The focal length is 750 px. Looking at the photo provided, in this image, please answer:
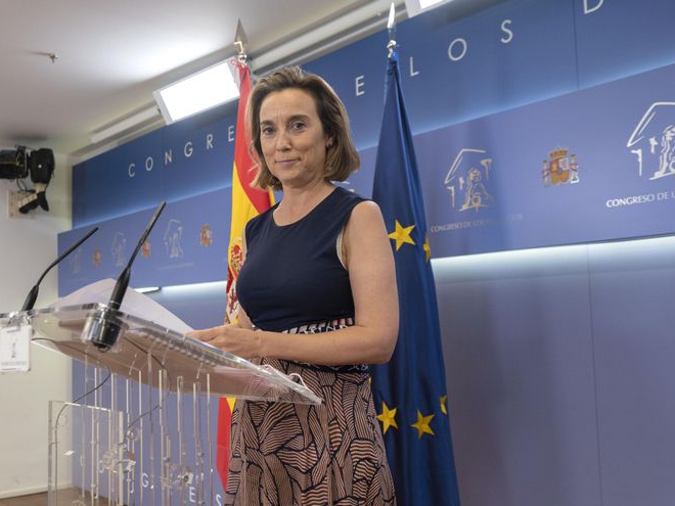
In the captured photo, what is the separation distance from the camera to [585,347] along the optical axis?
2.54 meters

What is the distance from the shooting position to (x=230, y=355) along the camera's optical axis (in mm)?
925

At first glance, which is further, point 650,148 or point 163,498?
point 650,148

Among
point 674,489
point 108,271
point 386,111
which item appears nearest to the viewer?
point 674,489

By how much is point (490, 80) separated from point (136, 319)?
91.9 inches

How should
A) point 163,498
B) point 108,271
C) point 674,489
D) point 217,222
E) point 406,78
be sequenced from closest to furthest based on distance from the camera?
point 163,498 < point 674,489 < point 406,78 < point 217,222 < point 108,271

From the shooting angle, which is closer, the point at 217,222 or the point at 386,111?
the point at 386,111

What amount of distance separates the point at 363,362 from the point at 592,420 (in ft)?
4.92

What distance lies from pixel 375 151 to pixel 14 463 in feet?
13.2

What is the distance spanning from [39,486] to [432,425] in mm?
4260

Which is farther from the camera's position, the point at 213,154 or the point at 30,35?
the point at 213,154

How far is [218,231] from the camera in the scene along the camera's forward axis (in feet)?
13.6

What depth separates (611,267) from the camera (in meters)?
2.52

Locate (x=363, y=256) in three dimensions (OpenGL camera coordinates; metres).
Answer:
(0.05, -0.01, -1.32)

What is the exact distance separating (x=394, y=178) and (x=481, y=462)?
1094 mm

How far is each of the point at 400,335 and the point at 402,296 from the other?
5.2 inches

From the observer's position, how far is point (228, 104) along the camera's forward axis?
426 centimetres

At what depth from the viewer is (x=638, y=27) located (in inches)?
98.1

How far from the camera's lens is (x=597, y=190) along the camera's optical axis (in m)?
2.43

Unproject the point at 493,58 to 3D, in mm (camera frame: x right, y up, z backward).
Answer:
(599, 748, -2911)

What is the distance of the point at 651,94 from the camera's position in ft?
7.61

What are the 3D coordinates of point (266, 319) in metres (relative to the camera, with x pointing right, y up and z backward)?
(-0.13, -0.13, -1.41)

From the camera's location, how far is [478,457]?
279 cm
